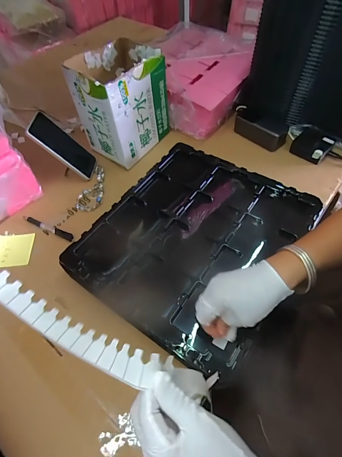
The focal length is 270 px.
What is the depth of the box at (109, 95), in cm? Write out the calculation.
Opposite edges: (87, 50), (130, 167)
Physical size parallel to the image plane: about 29.7 cm
Size in pixels = sqrt((130 - 87)^2 + (167 - 50)^2) = 125 px
Depth = focal length * physical size / size in pixels = 270 * 29.7 / 125 = 64.2 cm
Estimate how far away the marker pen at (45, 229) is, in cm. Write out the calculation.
Opposite edges: (24, 218), (73, 238)
Physical size parallel to the image plane: about 11.3 cm
Size in pixels = sqrt((73 - 24)^2 + (238 - 218)^2) = 53 px
Depth = focal length * physical size / size in pixels = 270 * 11.3 / 53 = 57.6 cm
